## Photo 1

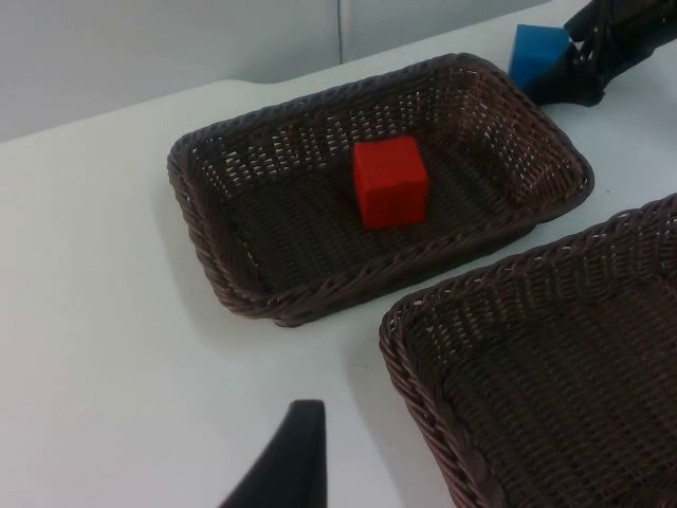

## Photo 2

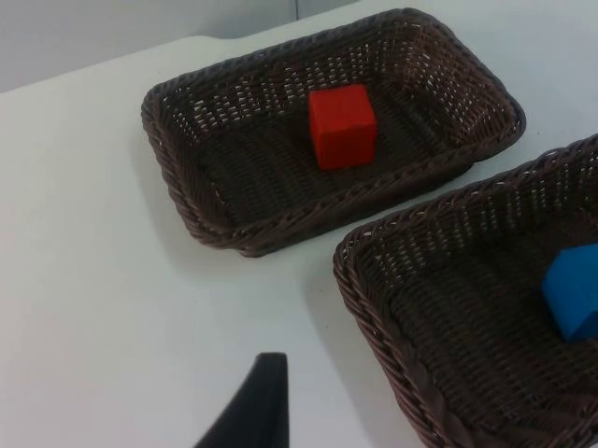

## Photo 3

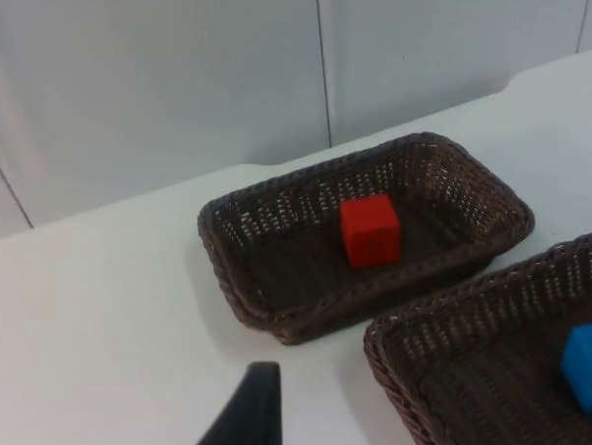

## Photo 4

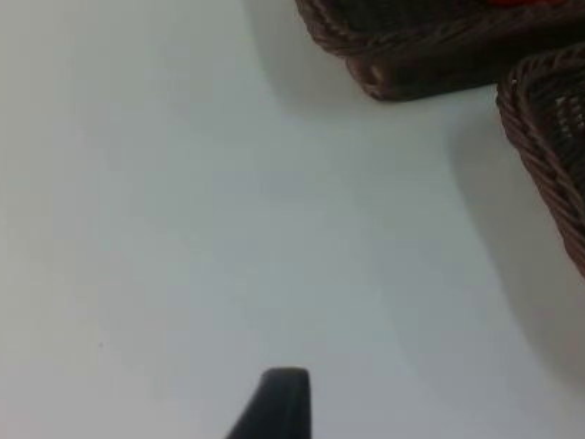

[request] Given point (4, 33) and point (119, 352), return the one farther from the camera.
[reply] Point (4, 33)
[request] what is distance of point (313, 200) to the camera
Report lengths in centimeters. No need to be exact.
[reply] 51 centimeters
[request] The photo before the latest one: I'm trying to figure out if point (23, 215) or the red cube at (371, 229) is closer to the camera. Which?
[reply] The red cube at (371, 229)
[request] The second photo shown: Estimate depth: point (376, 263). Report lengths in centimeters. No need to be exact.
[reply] 43 centimeters
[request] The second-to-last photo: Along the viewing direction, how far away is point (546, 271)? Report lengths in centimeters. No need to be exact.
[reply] 52 centimeters
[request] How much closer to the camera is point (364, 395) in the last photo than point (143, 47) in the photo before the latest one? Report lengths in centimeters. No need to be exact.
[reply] 23 centimeters
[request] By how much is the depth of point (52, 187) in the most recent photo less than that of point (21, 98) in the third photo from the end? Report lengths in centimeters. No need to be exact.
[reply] 8 centimeters
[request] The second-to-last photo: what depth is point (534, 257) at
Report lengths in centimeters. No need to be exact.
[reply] 53 centimeters
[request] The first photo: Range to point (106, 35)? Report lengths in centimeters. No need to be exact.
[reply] 59 centimeters
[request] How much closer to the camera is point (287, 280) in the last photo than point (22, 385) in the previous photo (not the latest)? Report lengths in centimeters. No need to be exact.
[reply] 9 centimeters
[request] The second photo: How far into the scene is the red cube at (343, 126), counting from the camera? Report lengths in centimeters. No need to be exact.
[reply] 47 centimeters
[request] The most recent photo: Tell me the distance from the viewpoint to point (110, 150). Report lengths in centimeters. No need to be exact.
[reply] 54 centimeters
